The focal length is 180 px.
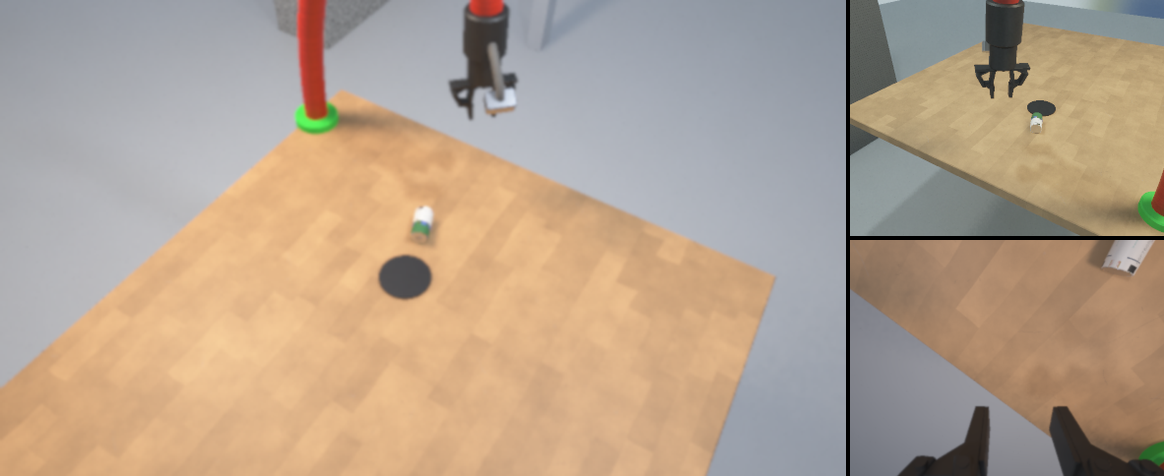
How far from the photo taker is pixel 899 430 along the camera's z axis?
117.8 cm

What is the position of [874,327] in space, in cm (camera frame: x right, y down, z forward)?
(-71.3, -15.9, 90.7)

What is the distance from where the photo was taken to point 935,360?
38.55 inches

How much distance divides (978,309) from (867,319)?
3.168 feet

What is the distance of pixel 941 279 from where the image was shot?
22.6 centimetres

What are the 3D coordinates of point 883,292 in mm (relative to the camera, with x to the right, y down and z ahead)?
(-164, -85, 230)

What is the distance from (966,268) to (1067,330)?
0.151 meters

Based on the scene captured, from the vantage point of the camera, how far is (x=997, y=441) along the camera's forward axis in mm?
1210

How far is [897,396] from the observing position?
1069 mm

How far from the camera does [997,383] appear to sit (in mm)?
281

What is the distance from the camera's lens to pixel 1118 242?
19.8 centimetres

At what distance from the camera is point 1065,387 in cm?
28.3

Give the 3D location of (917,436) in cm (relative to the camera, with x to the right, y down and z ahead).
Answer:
(-66.6, 59.2, 119.9)

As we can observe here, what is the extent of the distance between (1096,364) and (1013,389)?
127 mm

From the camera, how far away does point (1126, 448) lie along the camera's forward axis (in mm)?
332
